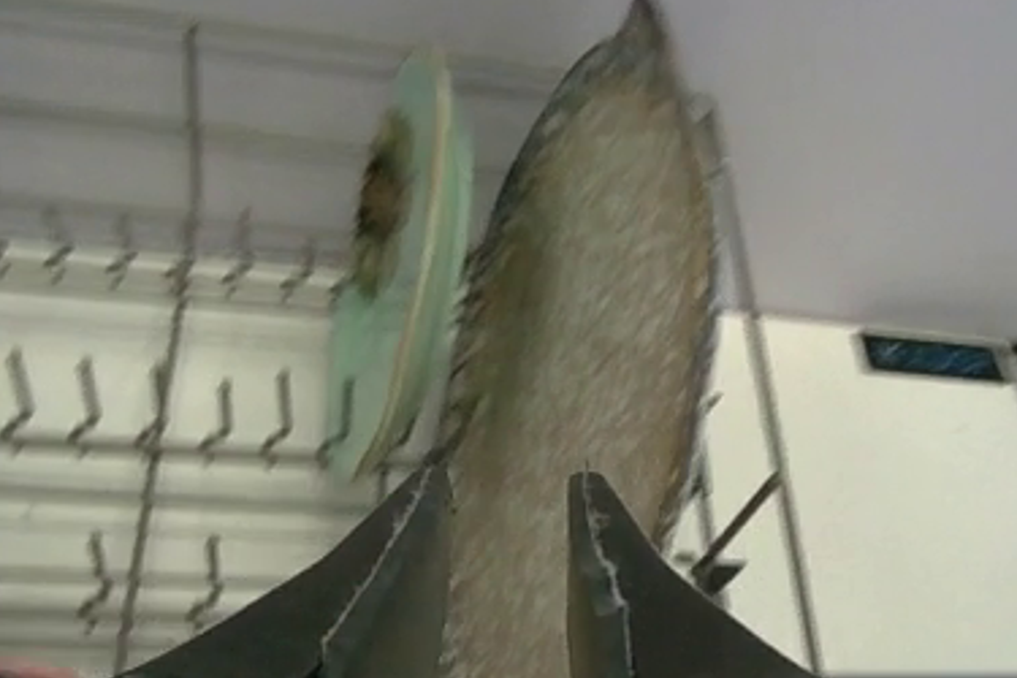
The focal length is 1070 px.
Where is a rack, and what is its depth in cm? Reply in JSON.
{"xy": [4, 343], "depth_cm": 52.5}
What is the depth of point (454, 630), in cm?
46.5
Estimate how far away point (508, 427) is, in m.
0.455
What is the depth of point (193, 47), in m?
0.499
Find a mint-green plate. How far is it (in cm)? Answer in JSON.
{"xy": [402, 364], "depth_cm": 38.9}
